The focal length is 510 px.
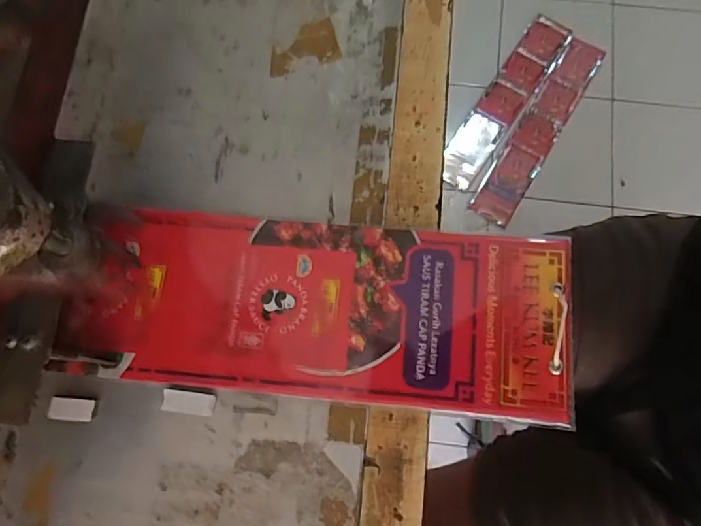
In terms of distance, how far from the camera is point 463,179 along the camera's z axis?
51.39 inches

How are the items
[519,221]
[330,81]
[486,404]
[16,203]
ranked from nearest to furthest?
1. [16,203]
2. [486,404]
3. [330,81]
4. [519,221]

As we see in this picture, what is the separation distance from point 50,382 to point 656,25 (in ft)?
5.439

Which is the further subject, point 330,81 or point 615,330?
point 615,330

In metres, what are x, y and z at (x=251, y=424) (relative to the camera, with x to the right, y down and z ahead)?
(-0.056, 0.092, 0.293)

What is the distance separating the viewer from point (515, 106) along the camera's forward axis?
1361mm

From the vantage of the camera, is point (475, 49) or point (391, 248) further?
point (475, 49)

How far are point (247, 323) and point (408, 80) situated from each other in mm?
196

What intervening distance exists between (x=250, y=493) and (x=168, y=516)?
46 mm

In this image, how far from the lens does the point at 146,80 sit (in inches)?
14.15

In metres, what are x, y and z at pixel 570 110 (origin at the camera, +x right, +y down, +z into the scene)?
(0.585, -0.404, 1.355)

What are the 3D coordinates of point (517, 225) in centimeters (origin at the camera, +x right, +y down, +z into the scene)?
(41.9, -9.3, 127.8)

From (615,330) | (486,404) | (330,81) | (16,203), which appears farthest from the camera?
(615,330)

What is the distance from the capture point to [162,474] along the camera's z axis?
0.288 meters

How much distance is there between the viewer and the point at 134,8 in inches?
14.66

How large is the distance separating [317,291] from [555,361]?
0.143 metres

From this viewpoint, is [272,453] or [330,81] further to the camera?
[330,81]

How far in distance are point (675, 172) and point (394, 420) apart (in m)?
1.344

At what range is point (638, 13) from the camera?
1.437 metres

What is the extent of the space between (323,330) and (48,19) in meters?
0.234

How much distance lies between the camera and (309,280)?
311 millimetres

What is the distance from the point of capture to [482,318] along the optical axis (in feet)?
0.980

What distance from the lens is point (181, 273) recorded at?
12.53 inches
